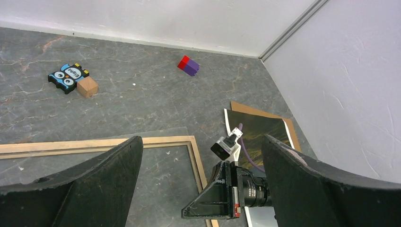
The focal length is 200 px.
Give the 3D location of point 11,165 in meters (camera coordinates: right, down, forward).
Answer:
(-0.319, 0.085, 0.335)

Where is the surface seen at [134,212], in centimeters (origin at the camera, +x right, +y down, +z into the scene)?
(-13.3, 18.9, 39.0)

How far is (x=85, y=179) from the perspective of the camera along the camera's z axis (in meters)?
0.077

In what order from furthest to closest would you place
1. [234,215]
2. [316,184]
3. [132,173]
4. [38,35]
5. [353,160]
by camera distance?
[353,160], [38,35], [234,215], [132,173], [316,184]

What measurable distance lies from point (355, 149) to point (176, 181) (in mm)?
656

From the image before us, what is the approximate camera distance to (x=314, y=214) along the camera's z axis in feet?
0.256

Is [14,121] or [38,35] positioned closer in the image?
[14,121]

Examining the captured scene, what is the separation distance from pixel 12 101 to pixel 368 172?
1004 mm

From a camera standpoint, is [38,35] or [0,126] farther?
[38,35]

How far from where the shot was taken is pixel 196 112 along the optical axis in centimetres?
59.5

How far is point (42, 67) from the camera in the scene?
0.439 m

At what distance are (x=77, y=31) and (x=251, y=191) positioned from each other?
575mm

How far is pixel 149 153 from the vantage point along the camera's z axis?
46.4 cm

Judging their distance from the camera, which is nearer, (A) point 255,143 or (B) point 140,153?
(B) point 140,153

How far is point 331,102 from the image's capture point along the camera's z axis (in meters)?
0.776

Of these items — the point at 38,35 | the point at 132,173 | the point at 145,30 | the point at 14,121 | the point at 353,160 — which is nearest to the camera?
the point at 132,173

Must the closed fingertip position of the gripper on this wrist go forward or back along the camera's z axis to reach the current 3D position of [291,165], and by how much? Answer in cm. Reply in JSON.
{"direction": "back", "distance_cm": 5.3}

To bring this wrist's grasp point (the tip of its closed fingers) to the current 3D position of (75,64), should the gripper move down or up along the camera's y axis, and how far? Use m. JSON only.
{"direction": "up", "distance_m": 0.132}

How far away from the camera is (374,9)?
657 millimetres

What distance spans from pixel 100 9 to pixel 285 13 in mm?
647

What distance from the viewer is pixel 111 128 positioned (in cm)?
44.8

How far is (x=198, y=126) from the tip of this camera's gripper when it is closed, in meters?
0.426

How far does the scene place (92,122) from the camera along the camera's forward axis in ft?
1.426

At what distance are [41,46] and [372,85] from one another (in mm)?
956

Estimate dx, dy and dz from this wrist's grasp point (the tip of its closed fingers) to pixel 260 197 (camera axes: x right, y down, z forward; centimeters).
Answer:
(10.7, 13.6, 22.8)

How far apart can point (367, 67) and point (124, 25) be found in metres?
0.789

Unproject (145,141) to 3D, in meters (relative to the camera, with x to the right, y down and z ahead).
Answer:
(-0.129, 0.060, 0.453)
